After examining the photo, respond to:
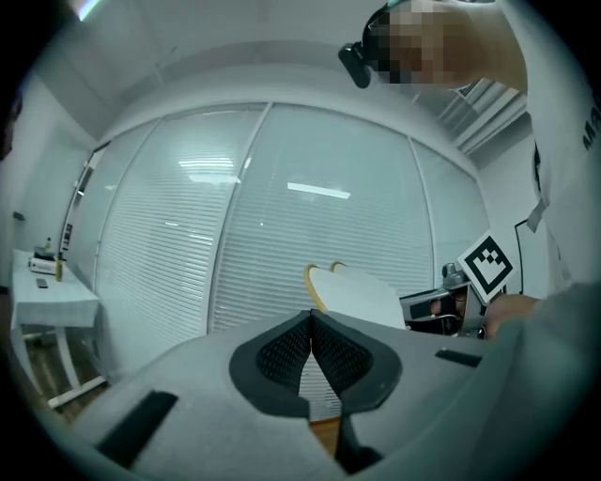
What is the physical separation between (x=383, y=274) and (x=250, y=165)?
81.3 cm

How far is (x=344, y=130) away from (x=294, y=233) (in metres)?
0.765

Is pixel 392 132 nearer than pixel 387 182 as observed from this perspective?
No

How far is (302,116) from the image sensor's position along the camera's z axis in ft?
2.467

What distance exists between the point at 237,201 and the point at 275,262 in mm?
323

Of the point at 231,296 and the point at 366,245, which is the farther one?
the point at 366,245

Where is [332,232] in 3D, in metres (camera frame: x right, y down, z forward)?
(0.116, -0.043, 0.596)

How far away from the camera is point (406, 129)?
2.735ft

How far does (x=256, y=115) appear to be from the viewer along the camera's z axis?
716 mm

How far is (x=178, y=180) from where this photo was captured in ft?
1.859

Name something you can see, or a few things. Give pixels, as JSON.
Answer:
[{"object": "slippers", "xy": [355, 293]}]

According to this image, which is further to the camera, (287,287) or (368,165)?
(368,165)

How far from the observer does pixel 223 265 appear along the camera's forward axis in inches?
20.49

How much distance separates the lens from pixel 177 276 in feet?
1.579

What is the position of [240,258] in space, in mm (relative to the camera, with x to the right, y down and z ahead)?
(-259, 65, 535)

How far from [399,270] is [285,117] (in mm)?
1097

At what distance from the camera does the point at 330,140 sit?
71.7cm

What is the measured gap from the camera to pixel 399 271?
1.911ft
